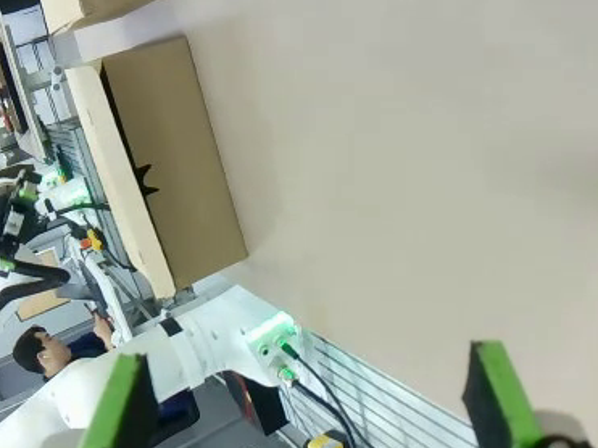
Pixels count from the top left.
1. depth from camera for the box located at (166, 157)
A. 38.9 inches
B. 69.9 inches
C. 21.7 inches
C. 21.7 inches
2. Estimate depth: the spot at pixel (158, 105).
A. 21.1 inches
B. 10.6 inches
A. 21.1 inches
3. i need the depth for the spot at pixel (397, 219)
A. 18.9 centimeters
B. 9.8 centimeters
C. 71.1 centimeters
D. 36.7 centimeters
D. 36.7 centimeters
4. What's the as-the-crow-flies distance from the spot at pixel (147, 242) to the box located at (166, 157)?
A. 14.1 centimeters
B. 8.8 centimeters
B. 8.8 centimeters
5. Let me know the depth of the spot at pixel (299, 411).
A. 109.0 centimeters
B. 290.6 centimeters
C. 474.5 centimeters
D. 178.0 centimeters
A. 109.0 centimeters
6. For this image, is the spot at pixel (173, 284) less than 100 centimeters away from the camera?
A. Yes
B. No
A. Yes
